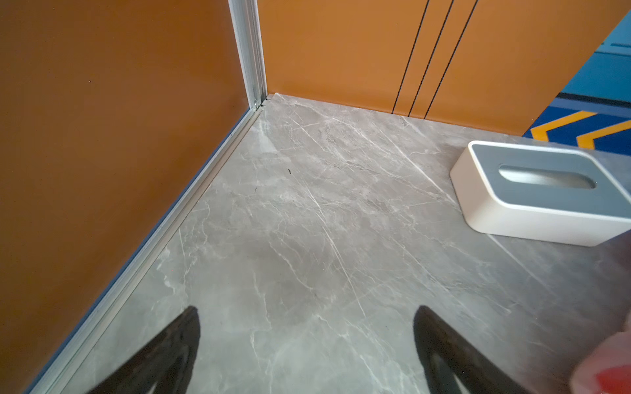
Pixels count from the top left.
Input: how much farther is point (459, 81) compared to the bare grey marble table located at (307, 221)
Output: Approximately 11.5 cm
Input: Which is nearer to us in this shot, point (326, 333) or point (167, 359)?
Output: Point (167, 359)
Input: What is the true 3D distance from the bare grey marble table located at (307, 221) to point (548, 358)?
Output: Approximately 29.8 cm
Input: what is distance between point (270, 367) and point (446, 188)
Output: Approximately 35.2 cm
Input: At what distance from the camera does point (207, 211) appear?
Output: Approximately 33.9 cm
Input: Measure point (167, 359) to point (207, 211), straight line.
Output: Approximately 29.5 cm
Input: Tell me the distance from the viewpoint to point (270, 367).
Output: Approximately 22.6 cm
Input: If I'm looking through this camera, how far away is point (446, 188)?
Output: Approximately 36.8 cm
